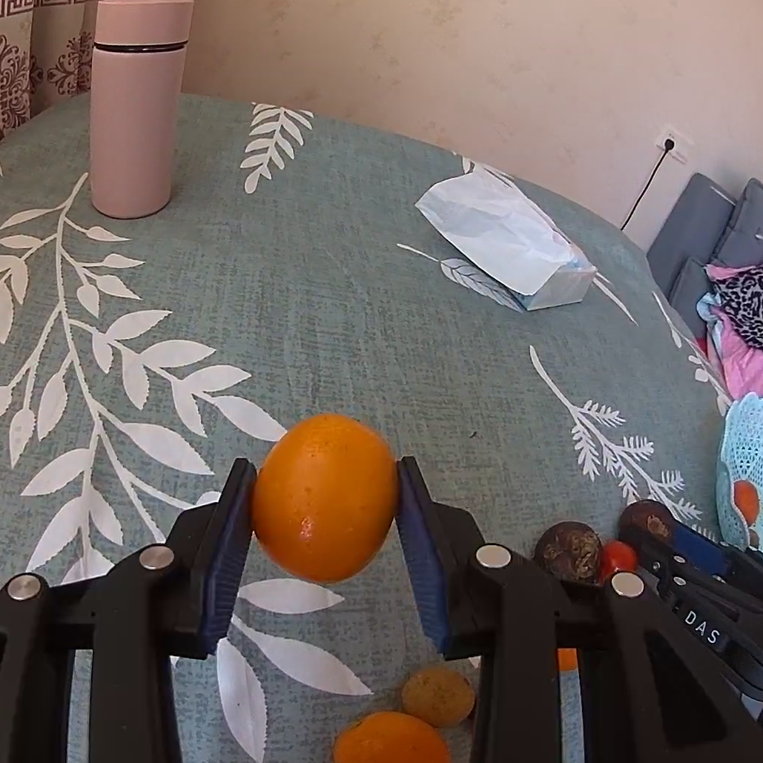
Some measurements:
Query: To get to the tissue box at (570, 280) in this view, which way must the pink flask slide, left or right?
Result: right
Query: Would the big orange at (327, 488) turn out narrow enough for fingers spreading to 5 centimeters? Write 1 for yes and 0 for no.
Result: 1
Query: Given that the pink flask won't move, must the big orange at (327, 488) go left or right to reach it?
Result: left
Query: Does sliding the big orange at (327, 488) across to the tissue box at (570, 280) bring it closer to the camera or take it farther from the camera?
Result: farther
